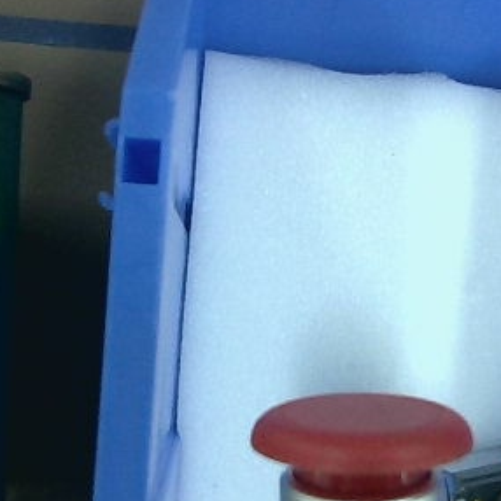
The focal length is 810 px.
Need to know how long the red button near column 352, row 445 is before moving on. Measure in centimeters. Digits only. 4.0
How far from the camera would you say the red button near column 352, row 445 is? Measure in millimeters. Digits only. 142
